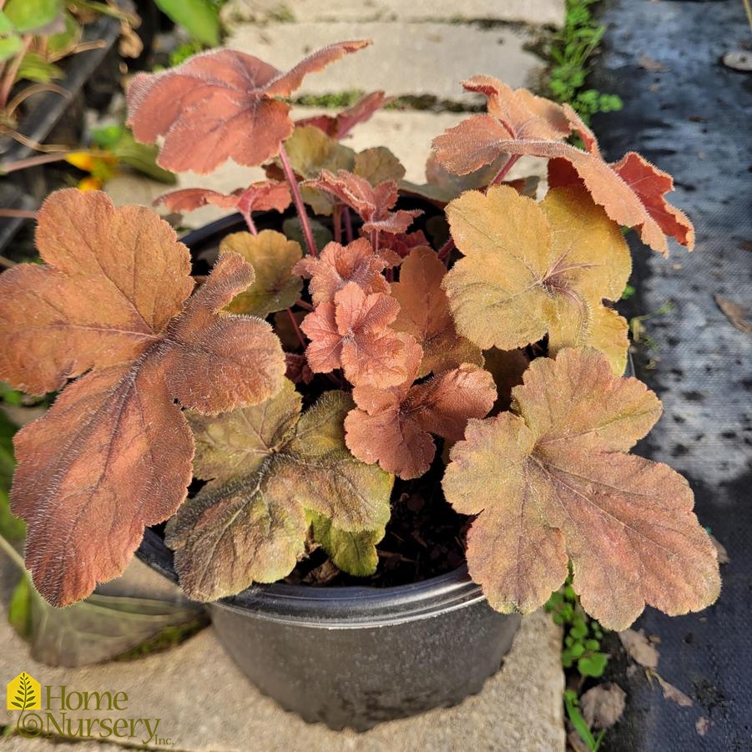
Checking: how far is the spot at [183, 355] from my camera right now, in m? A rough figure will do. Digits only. 0.37
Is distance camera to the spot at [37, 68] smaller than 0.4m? no
